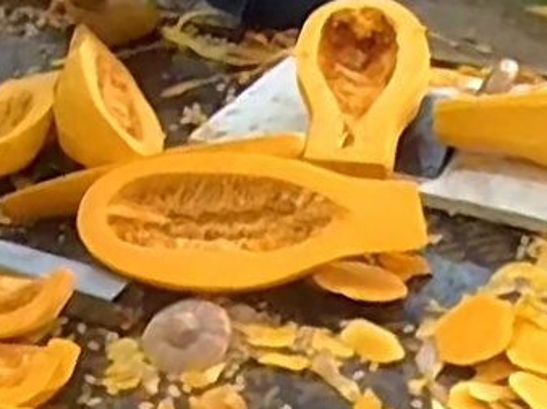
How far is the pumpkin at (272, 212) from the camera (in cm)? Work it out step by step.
Endpoints: (76, 220), (425, 220)
True span ≈ 36.8 cm
Span in pixels = 425 − 76 = 349 px
Focal length ≈ 1000 px
Distance = focal length × true span / span in pixels = 1000 × 36.8 / 349 = 105.4 cm
